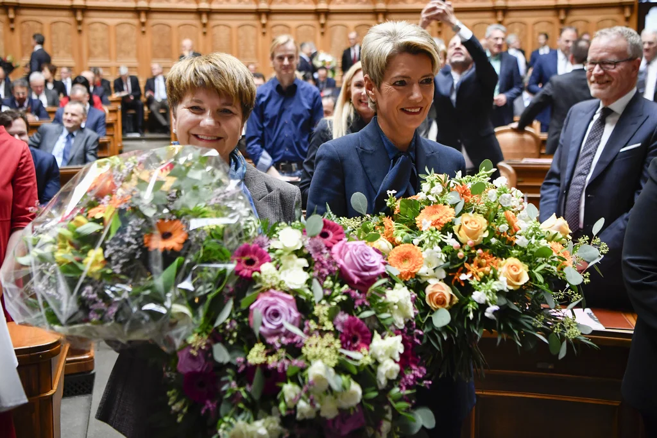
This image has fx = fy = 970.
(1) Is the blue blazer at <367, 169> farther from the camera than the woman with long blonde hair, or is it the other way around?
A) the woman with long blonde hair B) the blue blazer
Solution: A
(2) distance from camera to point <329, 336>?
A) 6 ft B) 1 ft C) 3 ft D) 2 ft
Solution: A
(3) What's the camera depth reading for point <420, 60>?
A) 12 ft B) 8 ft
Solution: B
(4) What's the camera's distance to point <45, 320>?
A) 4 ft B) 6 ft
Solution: B
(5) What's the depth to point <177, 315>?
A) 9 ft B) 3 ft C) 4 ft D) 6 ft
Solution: D
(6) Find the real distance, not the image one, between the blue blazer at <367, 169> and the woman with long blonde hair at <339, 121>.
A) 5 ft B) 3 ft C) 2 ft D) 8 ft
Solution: B
